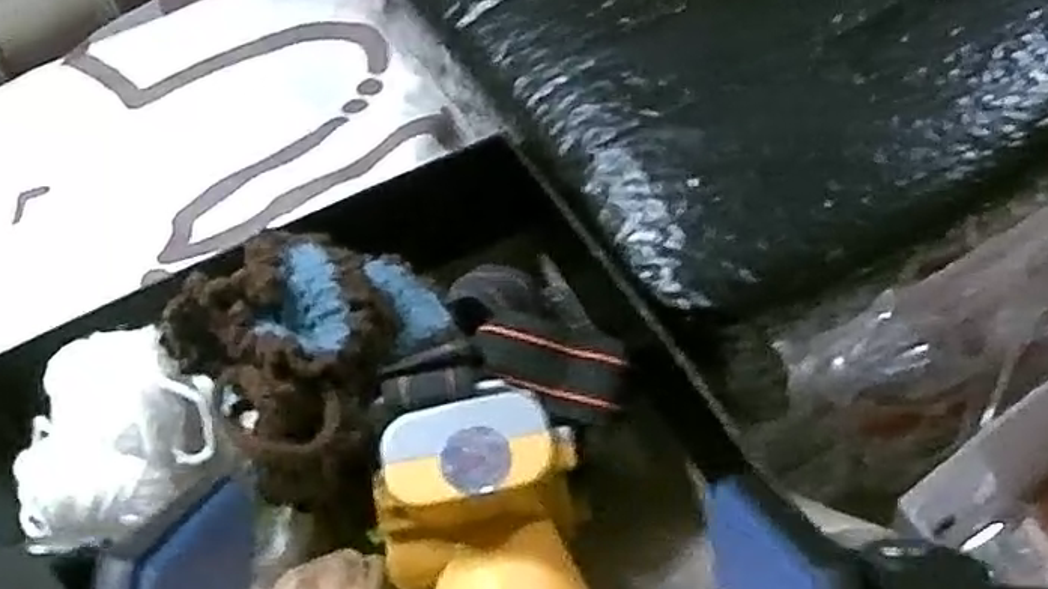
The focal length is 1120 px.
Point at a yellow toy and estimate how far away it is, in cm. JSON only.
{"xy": [477, 508], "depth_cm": 26.6}
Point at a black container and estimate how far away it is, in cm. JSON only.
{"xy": [468, 203], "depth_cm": 36.6}
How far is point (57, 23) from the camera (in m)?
0.559
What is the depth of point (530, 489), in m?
0.263
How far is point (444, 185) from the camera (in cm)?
35.8
